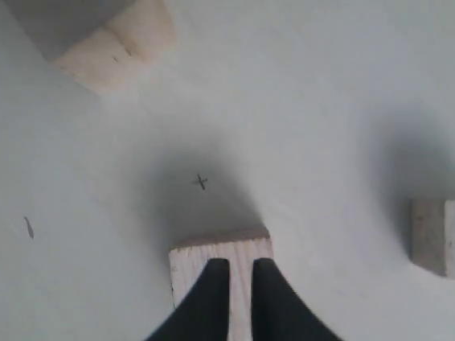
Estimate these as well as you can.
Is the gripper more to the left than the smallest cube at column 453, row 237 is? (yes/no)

yes

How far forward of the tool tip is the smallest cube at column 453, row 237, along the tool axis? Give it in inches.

2.6 inches ahead.

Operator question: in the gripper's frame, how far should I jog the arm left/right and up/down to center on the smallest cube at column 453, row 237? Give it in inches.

Move 4.1 inches to the right and 0.8 inches down.

